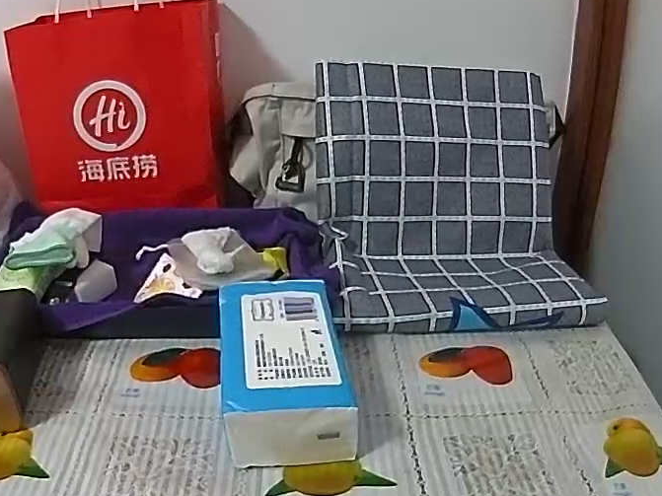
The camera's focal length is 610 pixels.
Prompt: For this photo, is the checked grey cushion at (433,168) or the blue box at (291,408) closer to the camera? Use a full sentence.
Response: For the checked grey cushion at (433,168) versus the blue box at (291,408), closer to the camera is the blue box.

Prompt: To grasp the blue box at (291,408), what opening width is needed? Use a full sentence.
Response: Edge to edge, the blue box at (291,408) spans 3.4 inches.

